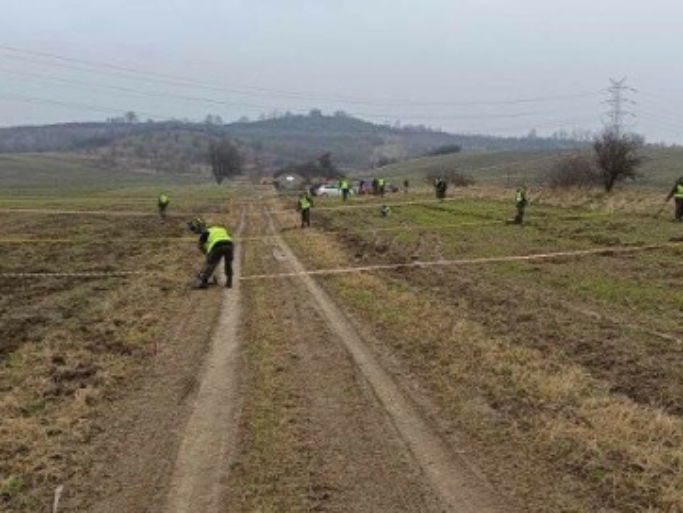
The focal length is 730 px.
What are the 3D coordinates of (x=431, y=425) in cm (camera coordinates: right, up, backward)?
(89, -167, -709)

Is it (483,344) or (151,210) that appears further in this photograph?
(151,210)

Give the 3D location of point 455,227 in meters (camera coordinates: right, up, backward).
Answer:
(4.76, 1.20, -29.82)

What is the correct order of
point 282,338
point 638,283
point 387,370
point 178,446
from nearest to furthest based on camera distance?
point 178,446 < point 387,370 < point 282,338 < point 638,283

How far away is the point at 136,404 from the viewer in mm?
8327

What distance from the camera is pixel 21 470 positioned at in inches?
254

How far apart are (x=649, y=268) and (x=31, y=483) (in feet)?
45.4

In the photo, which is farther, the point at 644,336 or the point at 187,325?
the point at 187,325

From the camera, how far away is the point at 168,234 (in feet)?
108

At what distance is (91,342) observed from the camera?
11570 millimetres

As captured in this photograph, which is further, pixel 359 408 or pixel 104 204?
pixel 104 204

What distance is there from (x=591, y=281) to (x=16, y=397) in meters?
10.9

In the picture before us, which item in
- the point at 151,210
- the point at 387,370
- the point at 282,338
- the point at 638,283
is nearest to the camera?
the point at 387,370

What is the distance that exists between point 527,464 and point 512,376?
260 centimetres

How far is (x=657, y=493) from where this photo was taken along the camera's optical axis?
5.19 metres

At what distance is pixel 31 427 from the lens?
7457 millimetres

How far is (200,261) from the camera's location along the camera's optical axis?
2212cm

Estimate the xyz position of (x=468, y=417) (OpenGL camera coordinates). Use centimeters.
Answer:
(129, -163, -724)

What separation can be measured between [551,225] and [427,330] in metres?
18.9

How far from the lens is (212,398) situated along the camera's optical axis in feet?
27.3

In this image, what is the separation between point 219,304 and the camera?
14.5 metres

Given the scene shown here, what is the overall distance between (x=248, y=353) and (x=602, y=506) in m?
6.09

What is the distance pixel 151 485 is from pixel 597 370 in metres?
5.31
